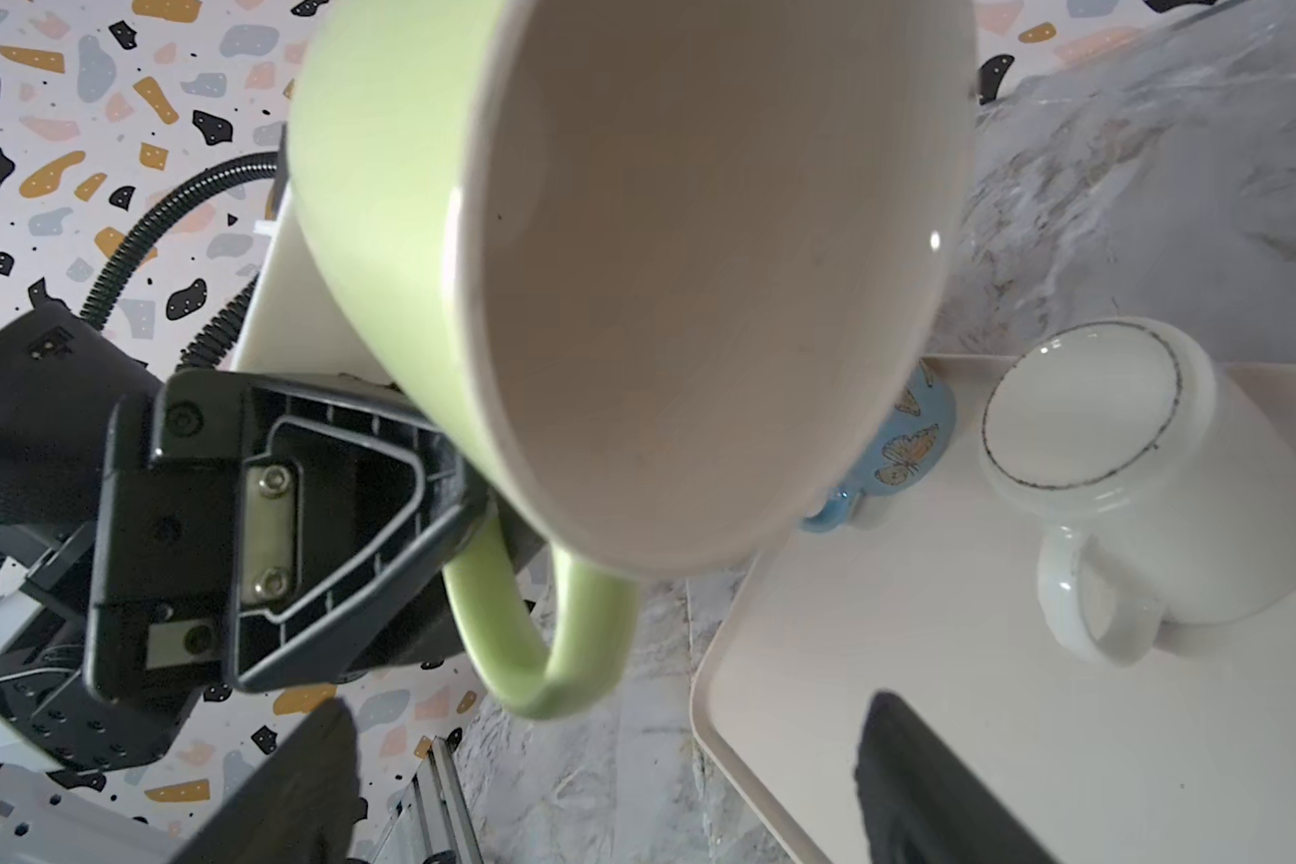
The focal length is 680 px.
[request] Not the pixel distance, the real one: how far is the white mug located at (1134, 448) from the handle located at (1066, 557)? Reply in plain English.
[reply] 0.043 m
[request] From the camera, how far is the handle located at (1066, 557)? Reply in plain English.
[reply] About 0.239 m.
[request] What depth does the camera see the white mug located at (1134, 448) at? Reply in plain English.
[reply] Estimated at 0.226 m.
